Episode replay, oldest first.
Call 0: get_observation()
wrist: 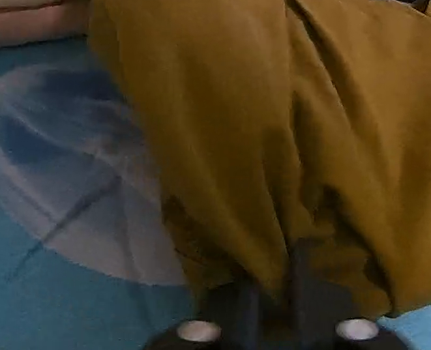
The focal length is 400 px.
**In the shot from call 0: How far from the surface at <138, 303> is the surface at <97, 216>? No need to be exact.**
~4 cm.

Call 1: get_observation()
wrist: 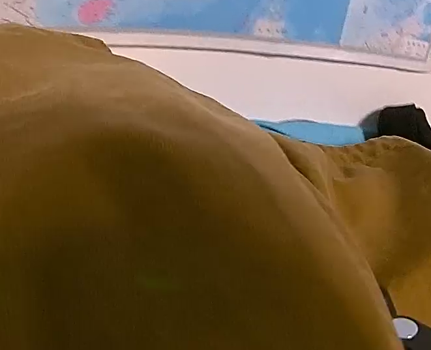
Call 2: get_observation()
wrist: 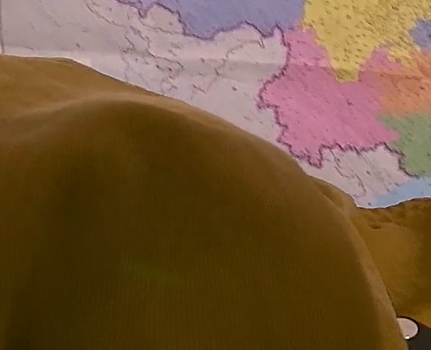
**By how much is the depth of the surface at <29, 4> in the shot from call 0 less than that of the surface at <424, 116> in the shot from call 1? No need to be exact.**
27 cm.

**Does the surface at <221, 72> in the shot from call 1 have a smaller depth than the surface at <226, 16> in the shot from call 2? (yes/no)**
No.

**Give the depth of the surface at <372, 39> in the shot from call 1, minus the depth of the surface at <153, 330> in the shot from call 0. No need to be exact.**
27 cm.

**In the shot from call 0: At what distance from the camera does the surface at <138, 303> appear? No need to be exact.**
~14 cm.

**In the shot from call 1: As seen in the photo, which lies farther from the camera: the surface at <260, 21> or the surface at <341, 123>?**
The surface at <341, 123>.

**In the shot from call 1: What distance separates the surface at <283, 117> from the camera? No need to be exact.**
~47 cm.

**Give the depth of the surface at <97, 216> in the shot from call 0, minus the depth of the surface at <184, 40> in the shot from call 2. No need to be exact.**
-20 cm.

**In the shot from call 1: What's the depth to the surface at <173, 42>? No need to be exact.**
~40 cm.

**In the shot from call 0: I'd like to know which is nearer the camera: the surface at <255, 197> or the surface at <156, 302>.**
The surface at <255, 197>.

